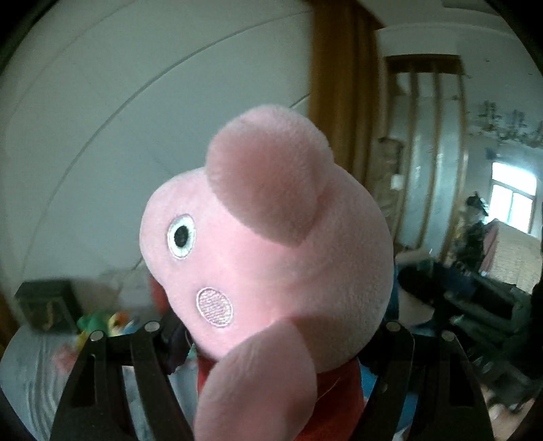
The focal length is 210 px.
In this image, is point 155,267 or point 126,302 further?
point 126,302

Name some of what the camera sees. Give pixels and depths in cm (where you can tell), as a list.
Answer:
- small plush toys (102,321)
- glazed door (428,163): 113.1 cm
- lit window (514,200)
- dark box (48,305)

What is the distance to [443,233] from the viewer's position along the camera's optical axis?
1117 millimetres

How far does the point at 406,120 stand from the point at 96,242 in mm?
1958

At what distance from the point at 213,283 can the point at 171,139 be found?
0.67 meters

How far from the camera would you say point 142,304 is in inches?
26.20

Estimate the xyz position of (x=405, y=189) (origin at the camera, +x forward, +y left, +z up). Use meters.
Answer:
(1.258, -0.963, 0.289)

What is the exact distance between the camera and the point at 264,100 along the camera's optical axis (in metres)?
0.71

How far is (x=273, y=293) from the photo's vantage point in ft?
0.20

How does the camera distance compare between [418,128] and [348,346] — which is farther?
[418,128]

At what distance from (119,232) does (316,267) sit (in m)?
0.73

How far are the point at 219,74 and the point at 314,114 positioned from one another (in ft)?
1.37

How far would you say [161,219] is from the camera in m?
0.07

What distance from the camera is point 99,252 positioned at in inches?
20.92

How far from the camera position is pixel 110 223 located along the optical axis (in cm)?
53.6

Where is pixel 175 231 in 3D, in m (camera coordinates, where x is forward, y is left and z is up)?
(0.069, 0.034, -0.001)

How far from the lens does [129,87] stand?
0.43m
